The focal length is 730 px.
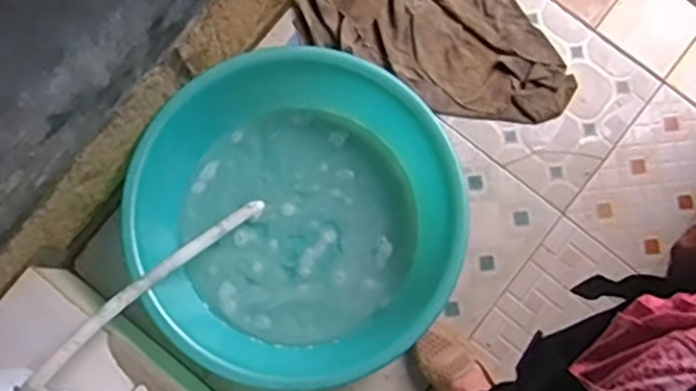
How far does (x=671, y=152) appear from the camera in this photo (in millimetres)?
1306

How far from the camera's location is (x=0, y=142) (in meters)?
0.790

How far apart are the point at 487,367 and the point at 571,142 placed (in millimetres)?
424

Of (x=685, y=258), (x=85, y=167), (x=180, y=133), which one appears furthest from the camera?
(x=180, y=133)

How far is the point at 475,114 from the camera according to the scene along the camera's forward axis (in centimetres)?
130.2

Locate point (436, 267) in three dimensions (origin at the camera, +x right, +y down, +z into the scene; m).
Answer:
(0.138, 0.112, 1.144)

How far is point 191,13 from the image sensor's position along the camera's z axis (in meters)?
1.003

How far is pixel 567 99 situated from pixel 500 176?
18.5 centimetres

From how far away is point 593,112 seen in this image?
131.1 centimetres

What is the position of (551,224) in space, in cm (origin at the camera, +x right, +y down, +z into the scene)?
(35.6, 5.0, 128.8)

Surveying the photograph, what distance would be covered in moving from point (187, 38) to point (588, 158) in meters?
0.722

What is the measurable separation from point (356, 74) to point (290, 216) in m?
0.269

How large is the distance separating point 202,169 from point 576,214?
2.152 feet

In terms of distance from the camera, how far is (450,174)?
3.789 feet

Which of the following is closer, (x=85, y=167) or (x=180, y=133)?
(x=85, y=167)

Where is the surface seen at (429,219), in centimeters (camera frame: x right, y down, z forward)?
(13.2, 3.9, 119.1)

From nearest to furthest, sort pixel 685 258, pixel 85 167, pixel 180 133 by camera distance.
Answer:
pixel 685 258, pixel 85 167, pixel 180 133

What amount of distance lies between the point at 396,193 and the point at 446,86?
0.716 ft

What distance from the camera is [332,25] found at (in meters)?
1.318

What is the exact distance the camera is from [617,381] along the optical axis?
39.6 centimetres

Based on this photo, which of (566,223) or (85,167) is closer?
(85,167)

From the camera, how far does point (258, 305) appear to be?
121.4 cm

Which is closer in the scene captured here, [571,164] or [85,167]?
[85,167]
